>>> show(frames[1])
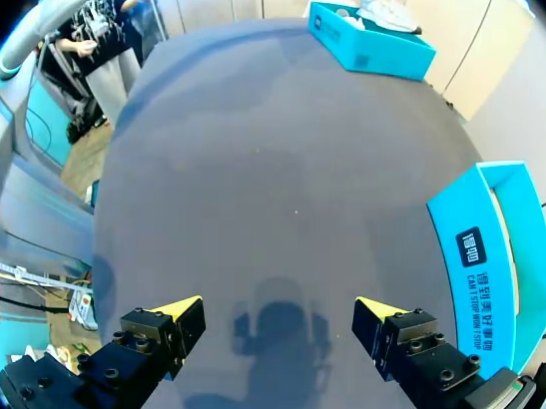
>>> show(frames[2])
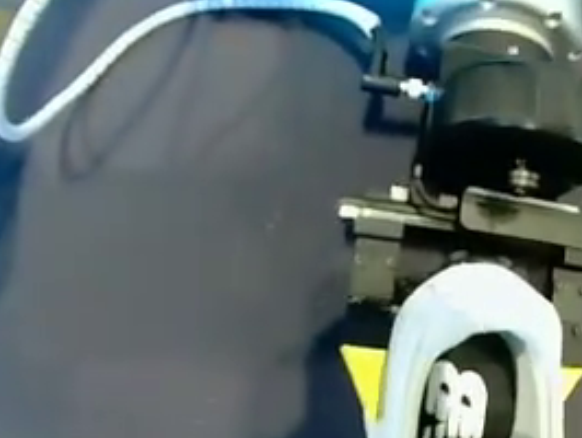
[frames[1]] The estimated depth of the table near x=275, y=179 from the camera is 33.4 cm.
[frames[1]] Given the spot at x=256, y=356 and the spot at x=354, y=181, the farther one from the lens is the spot at x=354, y=181.
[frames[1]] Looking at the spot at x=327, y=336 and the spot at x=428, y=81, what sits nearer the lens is the spot at x=327, y=336.
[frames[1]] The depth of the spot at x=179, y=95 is 44.5 cm.
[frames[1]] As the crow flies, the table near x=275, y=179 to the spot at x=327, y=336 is 25.0 cm.
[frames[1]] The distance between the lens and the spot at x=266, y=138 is 36.9 cm.
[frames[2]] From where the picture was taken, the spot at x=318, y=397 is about 24.1 cm away.
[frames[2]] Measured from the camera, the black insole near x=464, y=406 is 18.9 cm away.
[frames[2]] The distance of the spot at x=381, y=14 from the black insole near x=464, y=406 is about 25.3 cm.
